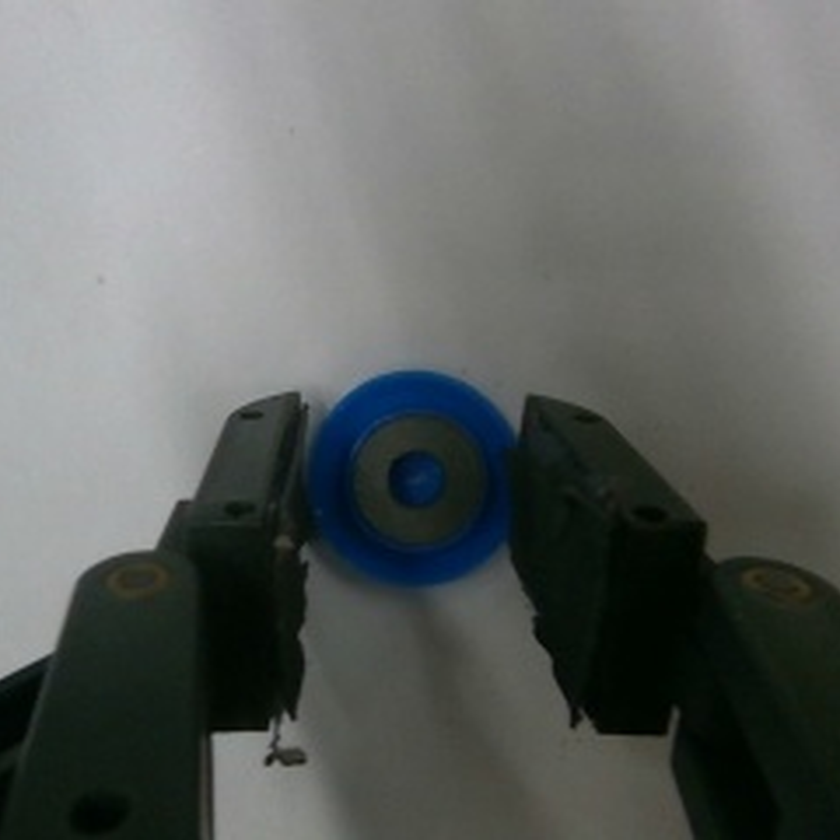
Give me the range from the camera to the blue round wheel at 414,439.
0.088 m
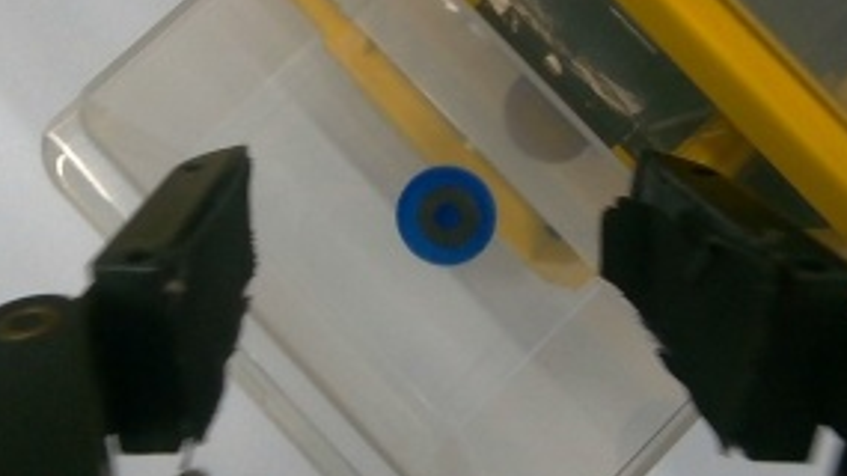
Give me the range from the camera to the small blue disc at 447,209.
0.190 m
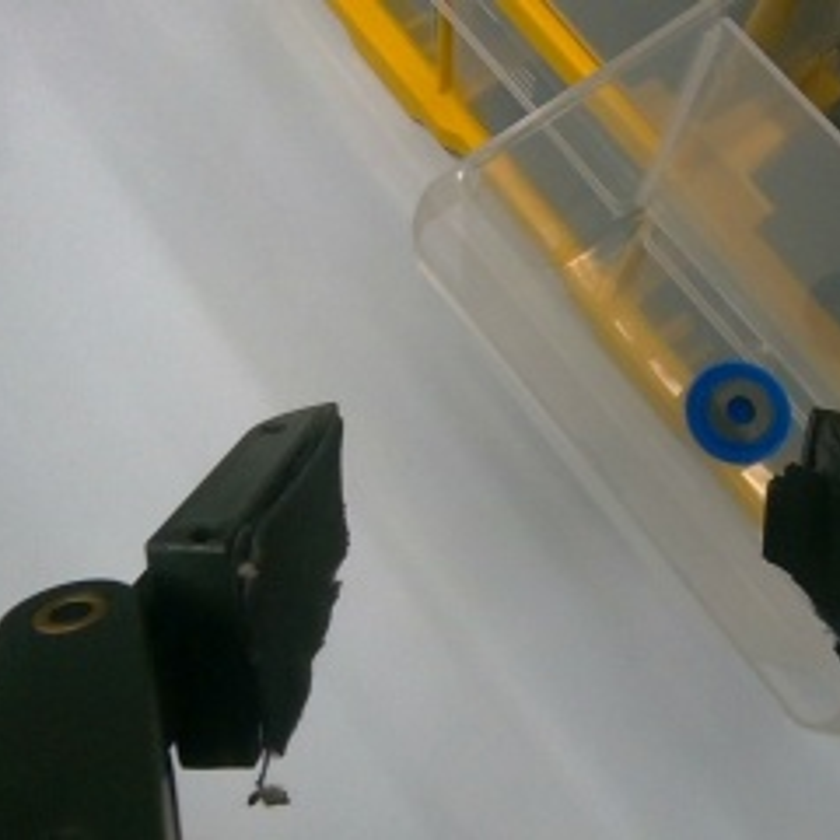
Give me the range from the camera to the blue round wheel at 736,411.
0.208 m
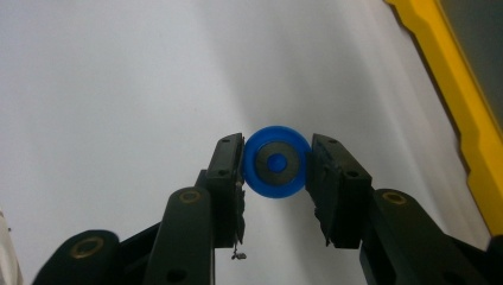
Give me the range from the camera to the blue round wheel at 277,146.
0.085 m
